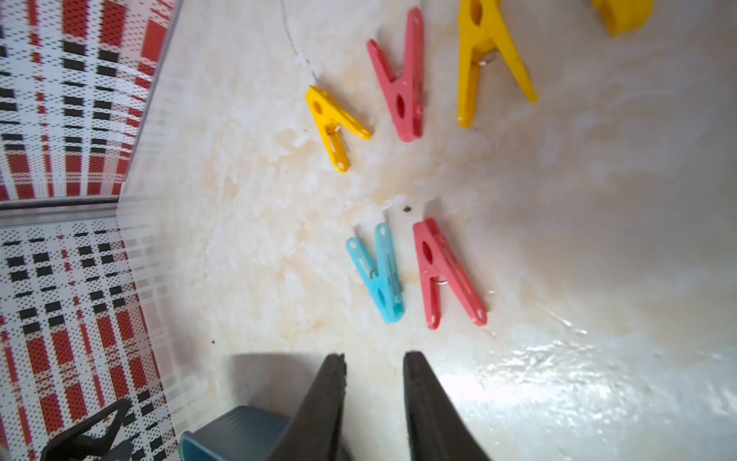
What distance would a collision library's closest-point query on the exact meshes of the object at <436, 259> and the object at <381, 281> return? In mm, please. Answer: 19 mm.
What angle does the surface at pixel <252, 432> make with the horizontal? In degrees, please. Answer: 80 degrees.
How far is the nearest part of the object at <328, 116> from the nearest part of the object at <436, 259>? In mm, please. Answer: 57 mm.
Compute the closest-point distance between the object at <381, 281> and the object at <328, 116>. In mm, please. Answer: 40 mm.
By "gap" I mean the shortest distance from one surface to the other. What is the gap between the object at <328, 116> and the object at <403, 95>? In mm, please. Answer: 22 mm.
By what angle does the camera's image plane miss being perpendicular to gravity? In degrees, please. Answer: 39 degrees.
